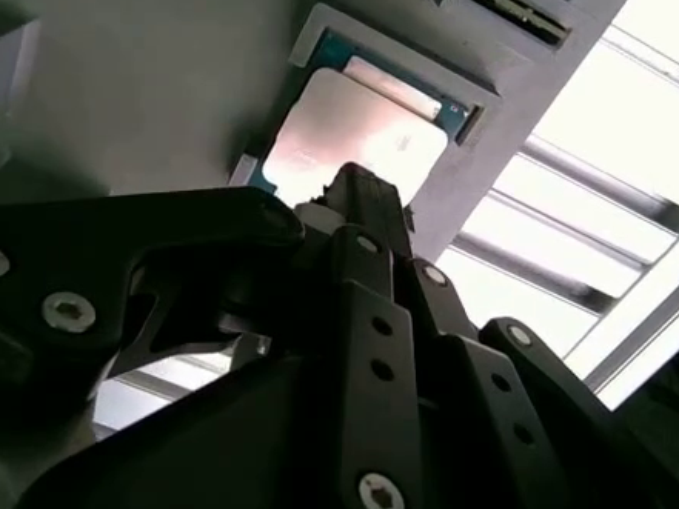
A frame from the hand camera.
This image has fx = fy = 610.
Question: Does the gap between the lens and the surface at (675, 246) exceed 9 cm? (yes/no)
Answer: yes

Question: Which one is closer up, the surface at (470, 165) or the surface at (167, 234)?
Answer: The closer one is the surface at (167, 234).

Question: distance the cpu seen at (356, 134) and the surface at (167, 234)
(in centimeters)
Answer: Roughly 8.7 cm in a straight line.

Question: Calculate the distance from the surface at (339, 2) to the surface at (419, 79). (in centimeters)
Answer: That's roughly 3.0 cm.

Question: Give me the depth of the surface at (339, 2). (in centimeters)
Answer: It's 16.5 cm away.

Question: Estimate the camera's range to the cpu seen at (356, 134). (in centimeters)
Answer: Depth: 17.0 cm.

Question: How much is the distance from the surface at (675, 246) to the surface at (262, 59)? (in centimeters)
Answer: Just about 15.4 cm.

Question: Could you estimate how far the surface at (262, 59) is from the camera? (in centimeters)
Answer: Estimated at 17.3 cm.

